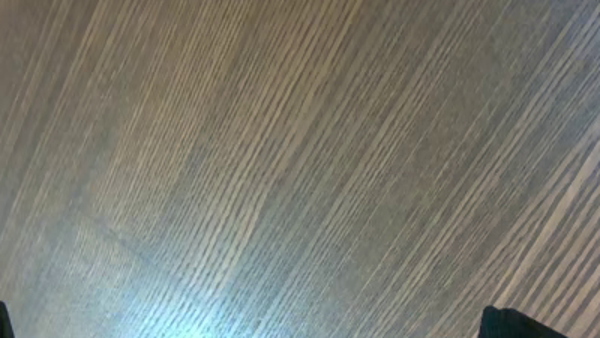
<question>What is the distance between the camera and the spot at x=311, y=156?</question>
<answer>9.9 inches.</answer>
<question>What is the distance between the camera and the spot at x=113, y=98?</question>
<answer>10.5 inches.</answer>
<question>What is the distance between the camera and the spot at x=0, y=159?</question>
<answer>11.4 inches.</answer>
<question>What is the distance between the camera and the spot at x=380, y=3?</question>
<answer>9.2 inches.</answer>
<question>What is the distance between the camera and the spot at x=159, y=92?</question>
<answer>10.3 inches.</answer>
<question>What is the distance between the camera and the spot at x=20, y=150?</question>
<answer>11.2 inches.</answer>
<question>How far into the scene is the spot at x=423, y=30, counting from the camera?</question>
<answer>9.1 inches.</answer>
<question>What's the spatial distance between the spot at x=423, y=30 and the spot at x=113, y=98?</question>
<answer>6.7 inches.</answer>
